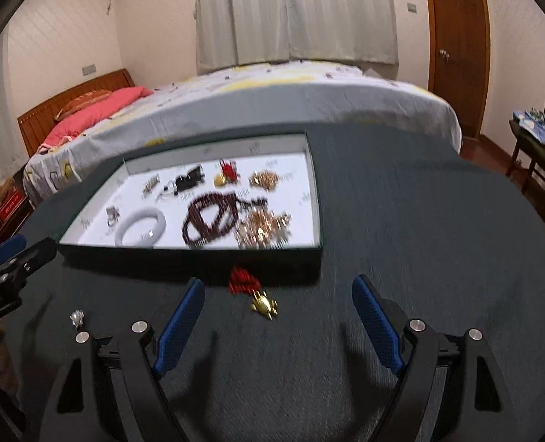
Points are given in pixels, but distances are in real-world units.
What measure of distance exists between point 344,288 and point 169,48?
2301mm

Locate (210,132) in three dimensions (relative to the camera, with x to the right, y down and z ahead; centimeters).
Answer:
(-15.0, -21.3, 49.9)

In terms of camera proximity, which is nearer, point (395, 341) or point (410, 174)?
point (395, 341)

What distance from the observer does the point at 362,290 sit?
0.318 ft

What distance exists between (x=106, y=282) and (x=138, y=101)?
1436 millimetres

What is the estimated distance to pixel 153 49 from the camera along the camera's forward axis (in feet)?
4.68

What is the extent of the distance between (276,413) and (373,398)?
2.28 inches

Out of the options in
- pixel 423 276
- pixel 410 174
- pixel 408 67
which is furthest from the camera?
pixel 408 67

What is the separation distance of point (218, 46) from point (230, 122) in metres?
1.53

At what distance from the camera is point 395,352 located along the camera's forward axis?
0.06m

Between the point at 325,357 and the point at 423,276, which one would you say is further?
the point at 423,276

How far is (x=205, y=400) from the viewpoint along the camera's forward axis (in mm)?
103

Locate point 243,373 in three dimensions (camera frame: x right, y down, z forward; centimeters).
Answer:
(-1.9, 9.5, 11.7)

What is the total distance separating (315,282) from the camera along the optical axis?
161mm

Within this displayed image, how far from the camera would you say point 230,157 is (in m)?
0.32

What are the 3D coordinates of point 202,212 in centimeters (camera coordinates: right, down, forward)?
(-7.6, -0.9, 23.8)

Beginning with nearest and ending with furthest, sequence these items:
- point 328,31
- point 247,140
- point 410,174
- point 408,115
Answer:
point 410,174 → point 247,140 → point 408,115 → point 328,31

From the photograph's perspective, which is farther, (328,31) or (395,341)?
(328,31)

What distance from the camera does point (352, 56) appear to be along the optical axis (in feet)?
4.31

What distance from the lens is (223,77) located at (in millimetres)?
1021

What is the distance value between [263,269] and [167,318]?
9.1cm

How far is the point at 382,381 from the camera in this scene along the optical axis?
98 millimetres
